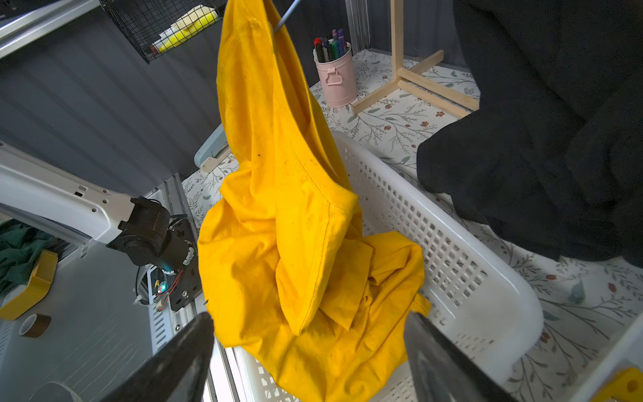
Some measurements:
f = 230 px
L/R offset from the gripper to the basket located at column 485, row 309 ... 6.9 inches to the right.
finger-to-mustard-yellow cloth t-shirt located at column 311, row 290 gap ... 3.9 inches.
remaining stroke from the jaw tips to the basket located at column 485, row 309 ... 3.7 inches.
